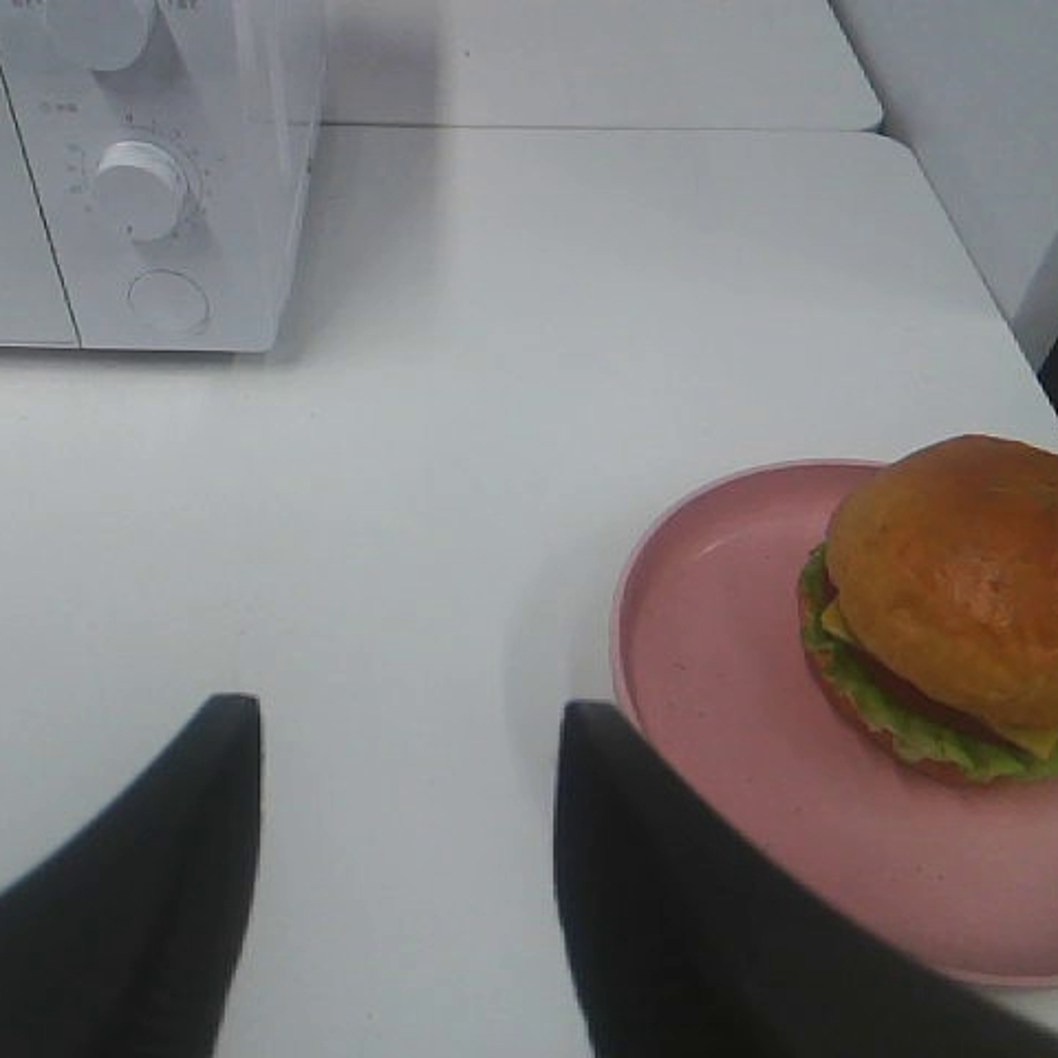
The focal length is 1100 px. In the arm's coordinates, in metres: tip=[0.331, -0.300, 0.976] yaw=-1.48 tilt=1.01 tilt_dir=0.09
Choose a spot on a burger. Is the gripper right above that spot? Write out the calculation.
Burger: at (986, 578)
Where the gripper would land: below the image
Error right in the image ≈ 0.177 m
Error up in the image ≈ 0.133 m
Image right, in the arm's axes = (cos(yaw), sin(yaw)) = (cos(-1.48), sin(-1.48)) = (0.091, -0.996)
Image up, in the arm's axes = (-sin(yaw), cos(yaw)) = (0.996, 0.091)
Move = error right × image right + error up × image up = 0.177 × (0.091, -0.996) + 0.133 × (0.996, 0.091) = (0.149, -0.164) m
Target = tip + move = (0.331, -0.300) + (0.149, -0.164) = (0.480, -0.464) m
Distance to move = √(0.149² + (-0.164)²) = 0.222 m
Lined up (within 0.02 m)? 0.222 ≥ 0.02, so no
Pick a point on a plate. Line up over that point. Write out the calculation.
Plate: at (713, 664)
Where the gripper would land: below the image
Error right in the image ≈ 0.119 m
Error up in the image ≈ 0.151 m
Image right, in the arm's axes = (cos(yaw), sin(yaw)) = (cos(-1.48), sin(-1.48)) = (0.091, -0.996)
Image up, in the arm's axes = (-sin(yaw), cos(yaw)) = (0.996, 0.091)
Move = error right × image right + error up × image up = 0.119 × (0.091, -0.996) + 0.151 × (0.996, 0.091) = (0.161, -0.105) m
Target = tip + move = (0.331, -0.300) + (0.161, -0.105) = (0.492, -0.405) m
Distance to move = √(0.161² + (-0.105)²) = 0.192 m
Lined up to begin with (within 0.02 m)? 0.192 ≥ 0.02, so no
